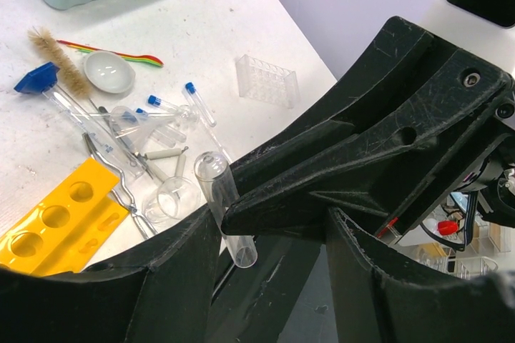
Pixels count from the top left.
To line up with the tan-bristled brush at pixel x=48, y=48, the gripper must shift left.
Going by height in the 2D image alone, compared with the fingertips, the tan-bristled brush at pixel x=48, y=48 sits higher.
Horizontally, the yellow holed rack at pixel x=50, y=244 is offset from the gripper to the left.
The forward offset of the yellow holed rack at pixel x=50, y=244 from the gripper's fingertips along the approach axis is 4.5 centimeters.
